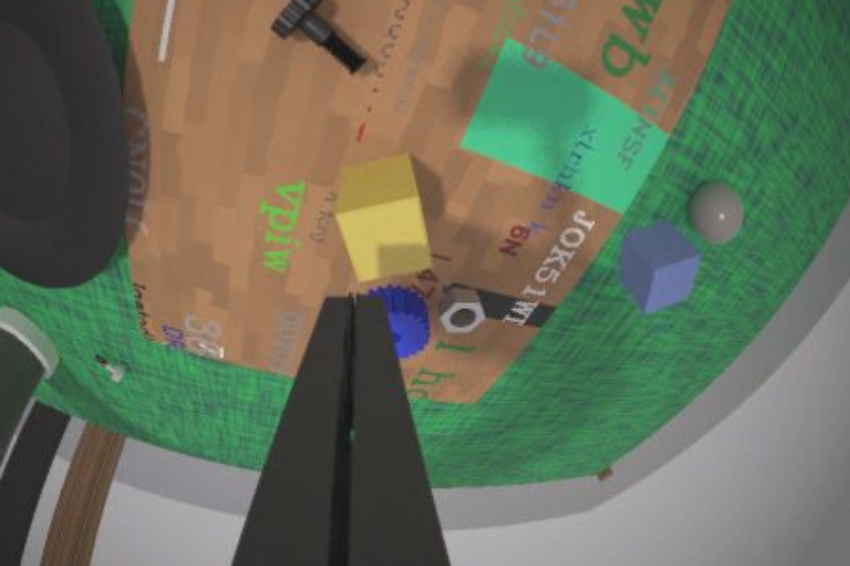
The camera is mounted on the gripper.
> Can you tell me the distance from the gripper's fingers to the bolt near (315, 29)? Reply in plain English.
Something like 106 millimetres.
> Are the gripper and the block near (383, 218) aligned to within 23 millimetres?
yes
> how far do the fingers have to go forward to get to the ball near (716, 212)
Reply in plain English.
Roughly 62 millimetres.
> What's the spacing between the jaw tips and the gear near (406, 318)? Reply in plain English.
102 millimetres away.
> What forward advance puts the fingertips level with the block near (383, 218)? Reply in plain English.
Estimated 42 millimetres.
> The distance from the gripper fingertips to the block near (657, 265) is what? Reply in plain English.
The block near (657, 265) is 181 millimetres away.
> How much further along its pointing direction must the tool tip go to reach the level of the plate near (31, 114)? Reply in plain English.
Roughly 83 millimetres.
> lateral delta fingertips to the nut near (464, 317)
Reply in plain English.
Should be 61 millimetres right.
